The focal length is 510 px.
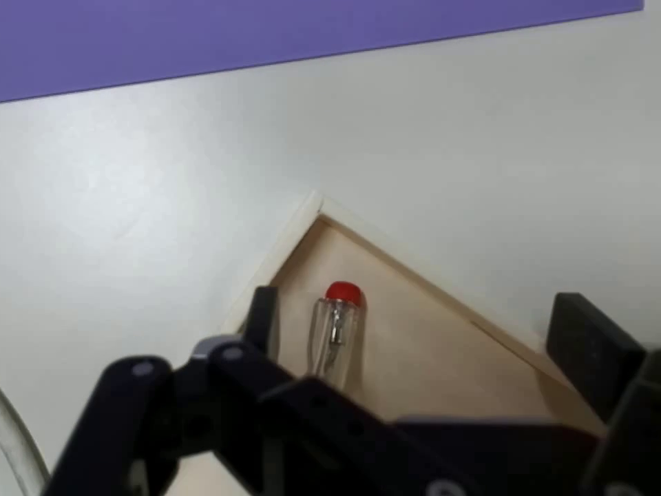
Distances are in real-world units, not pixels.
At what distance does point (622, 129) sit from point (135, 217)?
0.222 m

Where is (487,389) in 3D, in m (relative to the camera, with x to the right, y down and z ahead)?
(0.071, 0.064, 0.229)

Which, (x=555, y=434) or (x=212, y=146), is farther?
(x=212, y=146)

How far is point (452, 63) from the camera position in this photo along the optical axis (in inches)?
8.90

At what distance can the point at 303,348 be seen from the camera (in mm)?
221

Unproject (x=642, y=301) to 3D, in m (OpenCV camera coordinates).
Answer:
(0.144, 0.025, 0.236)

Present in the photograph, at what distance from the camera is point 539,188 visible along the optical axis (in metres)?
0.231

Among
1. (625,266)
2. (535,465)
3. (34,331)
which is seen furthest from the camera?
(625,266)

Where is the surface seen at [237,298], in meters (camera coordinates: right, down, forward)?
(-0.041, 0.022, 0.219)

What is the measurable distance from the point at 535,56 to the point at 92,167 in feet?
0.658

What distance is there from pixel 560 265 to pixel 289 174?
130 mm

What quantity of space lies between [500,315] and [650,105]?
0.388ft

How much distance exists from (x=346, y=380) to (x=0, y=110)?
0.186m

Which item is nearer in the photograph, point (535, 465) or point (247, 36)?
point (535, 465)

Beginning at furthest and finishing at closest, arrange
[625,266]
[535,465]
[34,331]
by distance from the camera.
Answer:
1. [625,266]
2. [34,331]
3. [535,465]

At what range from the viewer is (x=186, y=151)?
217mm

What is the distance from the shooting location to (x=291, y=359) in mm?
221

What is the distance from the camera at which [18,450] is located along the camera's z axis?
209 millimetres

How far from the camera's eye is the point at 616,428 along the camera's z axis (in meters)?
0.087

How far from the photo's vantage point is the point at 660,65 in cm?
23.5

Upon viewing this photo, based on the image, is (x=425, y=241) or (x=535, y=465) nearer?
(x=535, y=465)

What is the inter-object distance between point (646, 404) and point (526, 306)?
14.2cm

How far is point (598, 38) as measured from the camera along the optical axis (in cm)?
23.2
